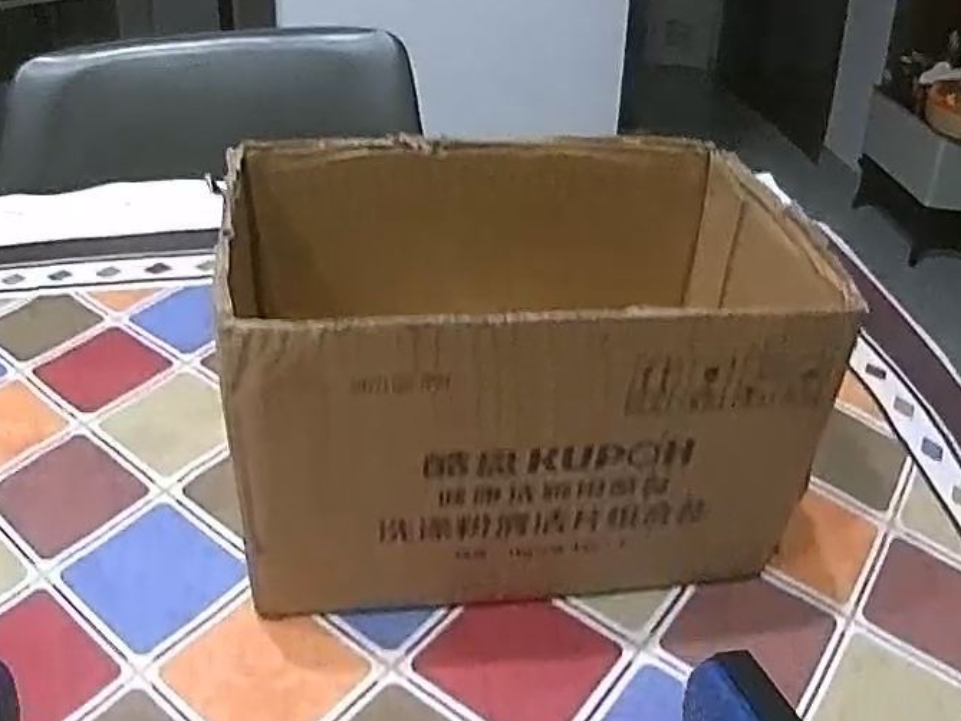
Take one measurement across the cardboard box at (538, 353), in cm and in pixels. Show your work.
Actual size ≈ 20.4 cm
Opposite edges: (530, 137), (549, 598)
Apparent size = √((549 - 530)² + (598 - 137)²) = 461 px
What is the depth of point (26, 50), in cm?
310.5
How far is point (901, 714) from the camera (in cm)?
30.6
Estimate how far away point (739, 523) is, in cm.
34.0
